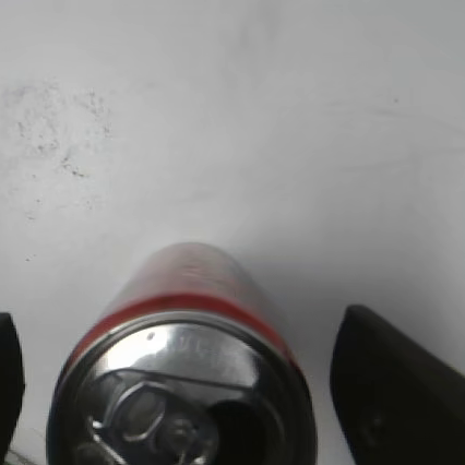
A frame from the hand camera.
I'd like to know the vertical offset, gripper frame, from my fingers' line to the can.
Down by 0.3 centimeters.

